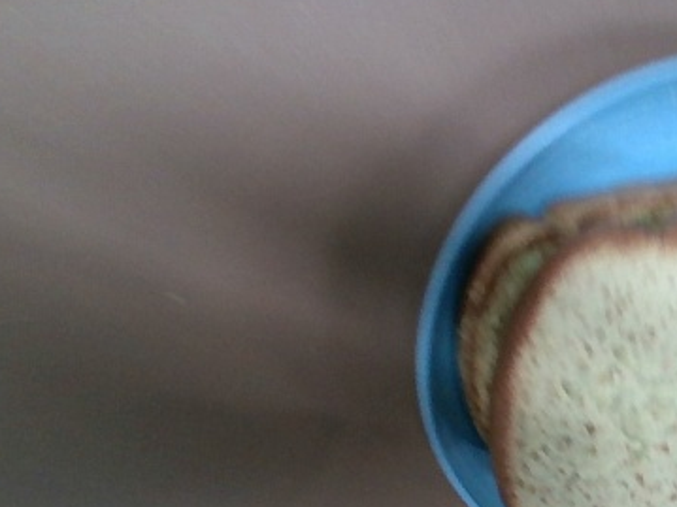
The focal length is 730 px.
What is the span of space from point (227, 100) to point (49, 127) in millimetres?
52

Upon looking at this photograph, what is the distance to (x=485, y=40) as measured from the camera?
0.221 metres

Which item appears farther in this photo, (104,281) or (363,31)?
(104,281)

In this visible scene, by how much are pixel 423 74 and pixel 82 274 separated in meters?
0.125

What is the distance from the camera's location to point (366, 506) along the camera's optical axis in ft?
0.903

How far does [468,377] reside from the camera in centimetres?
23.5

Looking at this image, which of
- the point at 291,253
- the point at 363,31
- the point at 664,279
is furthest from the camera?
the point at 291,253

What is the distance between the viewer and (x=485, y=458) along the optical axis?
0.831 ft

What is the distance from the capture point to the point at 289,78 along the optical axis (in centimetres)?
22.4

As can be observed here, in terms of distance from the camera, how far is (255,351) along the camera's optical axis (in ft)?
0.830

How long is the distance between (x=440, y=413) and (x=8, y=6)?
6.95 inches

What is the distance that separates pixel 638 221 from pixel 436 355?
77 mm

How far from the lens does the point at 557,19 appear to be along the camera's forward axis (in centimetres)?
21.9

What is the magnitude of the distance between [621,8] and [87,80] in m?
0.161

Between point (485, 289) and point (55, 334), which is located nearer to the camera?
point (485, 289)

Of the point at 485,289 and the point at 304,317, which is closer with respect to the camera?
the point at 485,289

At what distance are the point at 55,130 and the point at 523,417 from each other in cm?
16.2

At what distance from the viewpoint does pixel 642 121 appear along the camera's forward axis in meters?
0.222

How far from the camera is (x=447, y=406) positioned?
244mm

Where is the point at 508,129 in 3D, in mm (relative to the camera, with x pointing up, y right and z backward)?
(39, 54, -229)

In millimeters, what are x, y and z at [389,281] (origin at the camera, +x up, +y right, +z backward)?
(-10, 18, -246)

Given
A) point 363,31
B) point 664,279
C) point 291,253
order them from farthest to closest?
point 291,253 → point 363,31 → point 664,279

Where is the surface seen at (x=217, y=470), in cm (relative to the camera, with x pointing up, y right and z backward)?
(-7.9, -4.3, -26.8)
